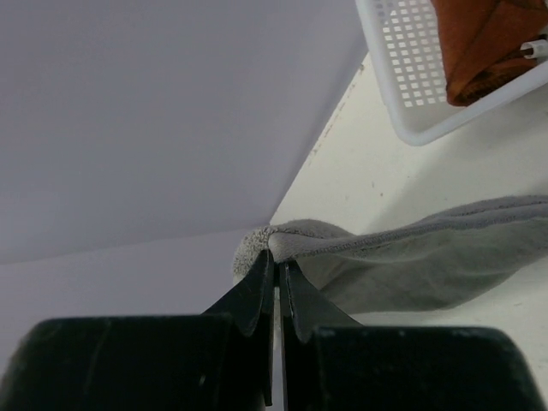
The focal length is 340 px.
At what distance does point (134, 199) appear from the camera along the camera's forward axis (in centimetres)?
78.6

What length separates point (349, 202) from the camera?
0.67 metres

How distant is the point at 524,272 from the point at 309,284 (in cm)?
36.7

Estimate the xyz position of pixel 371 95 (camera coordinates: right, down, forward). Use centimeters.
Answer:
(15.0, -19.2, 55.9)

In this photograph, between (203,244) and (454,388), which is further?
(203,244)

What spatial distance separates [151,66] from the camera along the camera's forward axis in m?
0.48

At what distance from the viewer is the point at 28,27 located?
38.7 centimetres

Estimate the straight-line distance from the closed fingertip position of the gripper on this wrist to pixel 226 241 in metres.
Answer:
0.97

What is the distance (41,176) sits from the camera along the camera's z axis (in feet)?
2.04

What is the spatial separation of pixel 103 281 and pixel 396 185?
82.8cm

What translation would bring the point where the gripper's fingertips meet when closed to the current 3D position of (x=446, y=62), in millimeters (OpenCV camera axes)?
(161, -160, 171)

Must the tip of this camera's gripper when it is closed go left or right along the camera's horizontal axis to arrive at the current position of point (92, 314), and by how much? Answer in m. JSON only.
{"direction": "left", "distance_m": 0.018}

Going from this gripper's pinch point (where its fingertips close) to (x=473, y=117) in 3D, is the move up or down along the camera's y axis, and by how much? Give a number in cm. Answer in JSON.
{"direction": "up", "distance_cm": 9.7}

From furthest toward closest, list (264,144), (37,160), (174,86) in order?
1. (264,144)
2. (37,160)
3. (174,86)

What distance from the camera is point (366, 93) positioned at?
56.8 centimetres

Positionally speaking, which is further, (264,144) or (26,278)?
(26,278)

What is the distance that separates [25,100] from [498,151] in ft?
2.02

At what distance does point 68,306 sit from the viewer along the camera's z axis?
2.900 feet

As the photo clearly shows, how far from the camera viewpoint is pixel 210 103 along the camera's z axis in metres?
0.58

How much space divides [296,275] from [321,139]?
0.66 m

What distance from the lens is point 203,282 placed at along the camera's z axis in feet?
3.36

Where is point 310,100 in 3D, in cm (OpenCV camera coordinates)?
(5.7, -21.3, 64.9)

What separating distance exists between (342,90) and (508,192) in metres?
0.36

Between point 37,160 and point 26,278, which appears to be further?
point 26,278

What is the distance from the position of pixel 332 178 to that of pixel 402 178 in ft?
0.69

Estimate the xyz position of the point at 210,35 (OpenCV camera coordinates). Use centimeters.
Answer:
(-9.8, -24.2, 46.1)

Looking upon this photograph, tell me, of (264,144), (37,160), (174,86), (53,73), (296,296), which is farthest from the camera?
(264,144)
